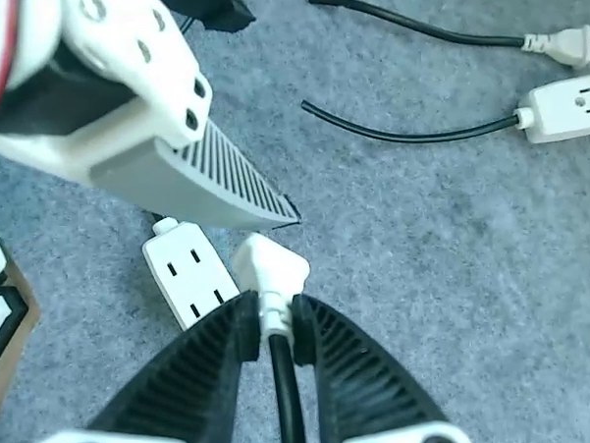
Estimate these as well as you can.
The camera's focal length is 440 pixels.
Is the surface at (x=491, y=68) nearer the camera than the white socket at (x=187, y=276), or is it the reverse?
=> the white socket at (x=187, y=276)
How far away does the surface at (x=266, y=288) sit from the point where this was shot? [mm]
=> ~134 millimeters
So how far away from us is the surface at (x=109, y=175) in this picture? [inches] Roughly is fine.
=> ~4 inches
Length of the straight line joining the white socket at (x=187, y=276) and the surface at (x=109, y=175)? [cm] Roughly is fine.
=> ~10 centimeters
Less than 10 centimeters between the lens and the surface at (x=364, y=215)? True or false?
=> false
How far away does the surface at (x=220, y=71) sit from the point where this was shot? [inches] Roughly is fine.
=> ~9 inches
